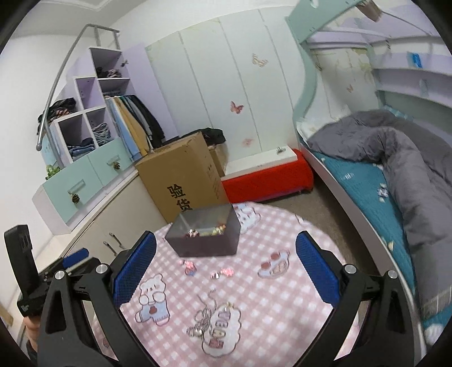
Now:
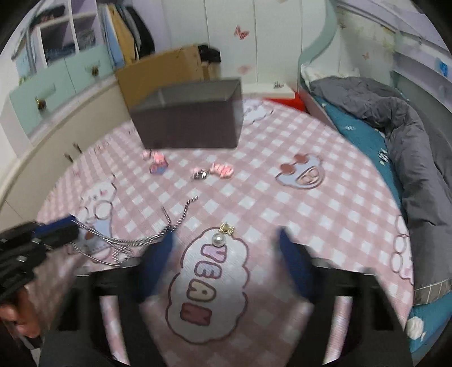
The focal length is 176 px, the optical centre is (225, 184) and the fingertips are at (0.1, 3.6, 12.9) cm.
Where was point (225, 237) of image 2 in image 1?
[229, 308]
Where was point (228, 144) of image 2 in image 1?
[230, 253]
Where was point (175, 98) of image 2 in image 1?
[194, 223]
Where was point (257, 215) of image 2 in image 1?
[245, 296]
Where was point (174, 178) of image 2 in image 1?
[201, 278]
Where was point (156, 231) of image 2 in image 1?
[194, 308]
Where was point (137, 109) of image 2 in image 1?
[171, 236]
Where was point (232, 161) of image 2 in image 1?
[233, 265]
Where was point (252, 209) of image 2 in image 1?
[243, 293]
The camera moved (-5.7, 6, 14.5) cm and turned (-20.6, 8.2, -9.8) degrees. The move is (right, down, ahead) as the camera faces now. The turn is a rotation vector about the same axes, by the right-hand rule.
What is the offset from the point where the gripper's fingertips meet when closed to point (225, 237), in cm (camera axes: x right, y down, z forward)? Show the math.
In image 1: (229, 308)
Lens distortion: too large to triangulate
Depth ≈ 14.1 cm
Right of the camera ≈ 0.0 cm
Down from the camera ≈ 4.4 cm
Offset = (right, down, depth) - fingertips = (0.0, 4.4, 14.1) - (0.1, 3.6, 12.9) = (-0.1, 0.8, 1.2) cm
Would closing now pinch that exact spot? maybe
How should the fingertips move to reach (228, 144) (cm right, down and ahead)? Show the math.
In image 1: (230, 253)
Lens distortion: too large to triangulate
Depth ≈ 21.4 cm
Right of the camera = (x - centre x) × depth / focal length = (228 - 225) × 21.4 / 176 = 0.4 cm
Down from the camera = (y - centre y) × depth / focal length = (144 - 184) × 21.4 / 176 = -4.9 cm
Offset = (right, down, depth) - fingertips = (0.4, -4.9, 21.4) - (0.1, 3.6, 12.9) = (0.3, -8.5, 8.5) cm
Would closing now pinch that exact spot? no
